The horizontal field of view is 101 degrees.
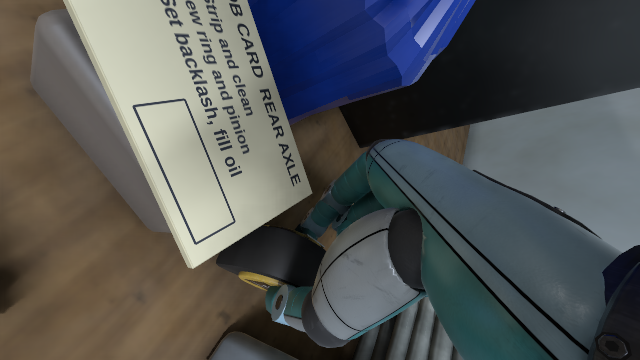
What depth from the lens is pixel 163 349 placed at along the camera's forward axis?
17.8 centimetres

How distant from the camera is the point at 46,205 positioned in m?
0.144

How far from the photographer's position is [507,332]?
5.2 cm

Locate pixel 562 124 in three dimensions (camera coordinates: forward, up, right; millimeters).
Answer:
(772, 162, 706)

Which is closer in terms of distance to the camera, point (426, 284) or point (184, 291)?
point (426, 284)

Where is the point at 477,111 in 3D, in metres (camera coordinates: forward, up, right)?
(0.283, 0.073, 0.168)

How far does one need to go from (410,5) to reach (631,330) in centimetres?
14.4

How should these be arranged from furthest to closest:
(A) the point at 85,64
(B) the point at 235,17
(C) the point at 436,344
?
(C) the point at 436,344 > (B) the point at 235,17 > (A) the point at 85,64

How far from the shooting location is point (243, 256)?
17.6cm

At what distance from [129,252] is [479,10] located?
32.9 centimetres

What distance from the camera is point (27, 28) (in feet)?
0.479

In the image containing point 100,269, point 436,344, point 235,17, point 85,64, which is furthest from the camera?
point 436,344

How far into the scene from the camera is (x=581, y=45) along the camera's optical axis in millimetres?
214

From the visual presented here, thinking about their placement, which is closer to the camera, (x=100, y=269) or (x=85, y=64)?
(x=85, y=64)

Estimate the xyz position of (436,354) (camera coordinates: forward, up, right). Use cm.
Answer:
(27.9, -18.3, 12.2)

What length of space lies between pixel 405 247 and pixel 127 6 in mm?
127

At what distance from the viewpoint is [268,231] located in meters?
0.180

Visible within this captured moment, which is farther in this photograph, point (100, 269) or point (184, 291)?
point (184, 291)

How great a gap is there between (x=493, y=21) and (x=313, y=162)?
21.3cm

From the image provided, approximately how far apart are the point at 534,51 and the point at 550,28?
18 millimetres

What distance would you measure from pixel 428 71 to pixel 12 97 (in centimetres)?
31.7

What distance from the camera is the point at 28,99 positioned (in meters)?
0.143

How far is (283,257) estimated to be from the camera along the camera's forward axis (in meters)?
0.170
